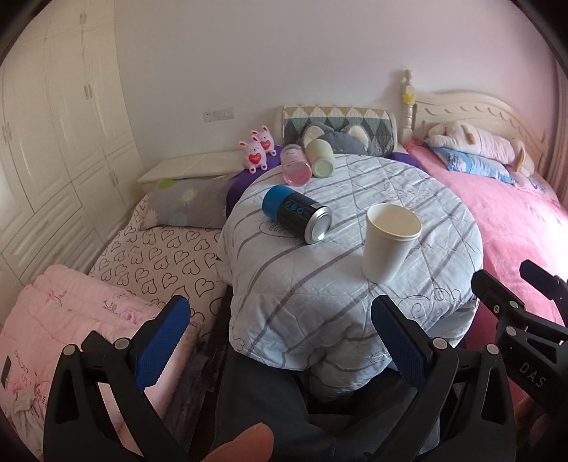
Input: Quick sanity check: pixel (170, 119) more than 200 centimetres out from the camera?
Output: No.
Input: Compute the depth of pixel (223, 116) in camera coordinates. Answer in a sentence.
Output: It's 140.8 centimetres away.
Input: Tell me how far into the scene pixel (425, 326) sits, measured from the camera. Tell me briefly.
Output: 25.8 centimetres.
